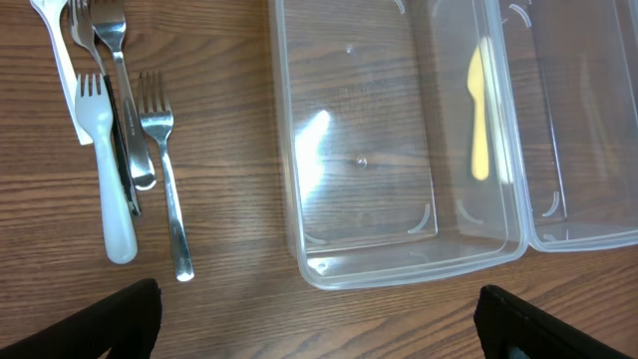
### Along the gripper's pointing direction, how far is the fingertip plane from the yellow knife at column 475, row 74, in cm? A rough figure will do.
23 cm

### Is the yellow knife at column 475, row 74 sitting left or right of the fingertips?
right

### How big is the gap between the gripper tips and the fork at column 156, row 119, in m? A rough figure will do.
0.24 m

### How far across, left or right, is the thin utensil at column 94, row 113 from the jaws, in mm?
left 181 mm

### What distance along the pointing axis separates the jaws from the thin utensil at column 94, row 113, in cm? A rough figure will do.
18 cm

